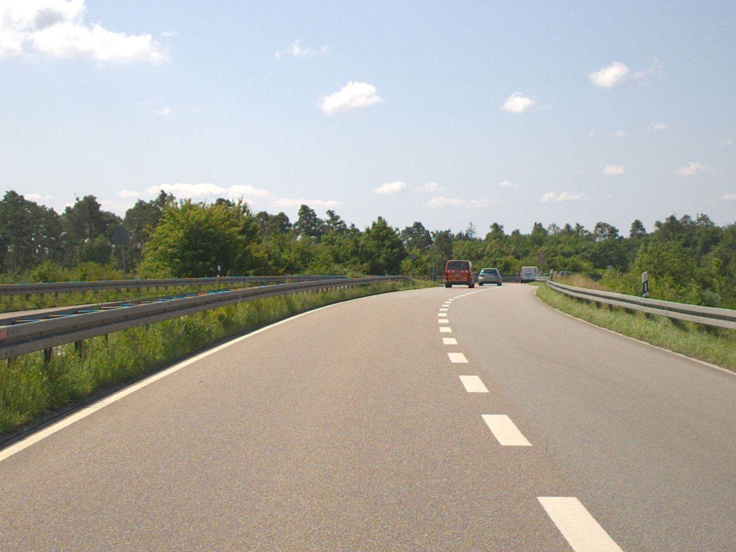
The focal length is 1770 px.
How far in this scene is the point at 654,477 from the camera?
41.7ft

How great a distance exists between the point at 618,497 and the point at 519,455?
98.0 inches

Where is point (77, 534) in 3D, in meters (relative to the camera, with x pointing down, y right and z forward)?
(1.42, -1.61, 9.79)

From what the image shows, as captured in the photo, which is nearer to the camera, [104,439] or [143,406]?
[104,439]

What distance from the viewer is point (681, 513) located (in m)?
10.9

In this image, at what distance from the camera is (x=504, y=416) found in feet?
56.6

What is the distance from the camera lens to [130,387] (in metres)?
20.3

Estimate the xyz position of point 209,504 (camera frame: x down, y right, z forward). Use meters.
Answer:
(1.40, -0.98, 10.91)

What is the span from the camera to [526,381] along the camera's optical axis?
882 inches

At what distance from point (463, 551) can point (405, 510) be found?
57.1 inches

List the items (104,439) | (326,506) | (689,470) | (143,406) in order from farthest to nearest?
(143,406) → (104,439) → (689,470) → (326,506)

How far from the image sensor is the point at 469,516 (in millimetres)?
10590

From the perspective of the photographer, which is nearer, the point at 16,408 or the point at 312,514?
the point at 312,514

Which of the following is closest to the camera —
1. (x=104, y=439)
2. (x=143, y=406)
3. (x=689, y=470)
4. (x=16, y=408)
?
(x=689, y=470)

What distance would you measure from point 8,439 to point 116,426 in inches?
64.5

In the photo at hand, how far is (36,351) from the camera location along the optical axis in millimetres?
17304

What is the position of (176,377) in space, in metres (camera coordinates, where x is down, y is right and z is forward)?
(1.27, -2.43, 22.37)

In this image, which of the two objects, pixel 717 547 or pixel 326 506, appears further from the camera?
pixel 326 506

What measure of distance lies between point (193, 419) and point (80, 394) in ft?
6.04

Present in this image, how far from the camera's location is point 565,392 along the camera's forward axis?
67.5 ft

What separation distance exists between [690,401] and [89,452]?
837 centimetres

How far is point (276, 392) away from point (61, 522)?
981cm

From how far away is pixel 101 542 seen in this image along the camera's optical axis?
9.43 metres
